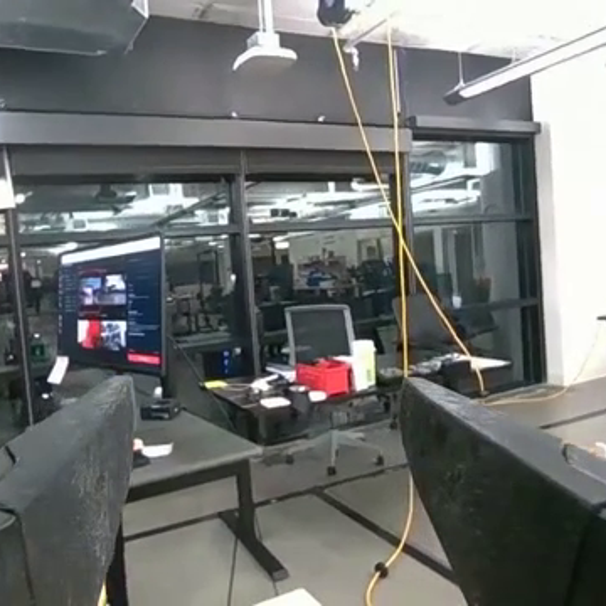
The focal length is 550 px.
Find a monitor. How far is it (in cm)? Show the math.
Pixel: (110, 334)
Endpoints: (111, 244), (111, 367)
Size in pixels = 367 − 244 = 123 px
Physical size ≈ 30.3 cm
Distance = focal length × physical size / size in pixels = 550 × 30.3 / 123 = 135.5 cm
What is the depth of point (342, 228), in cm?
428.4
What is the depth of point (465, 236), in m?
4.99
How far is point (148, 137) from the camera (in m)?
3.46
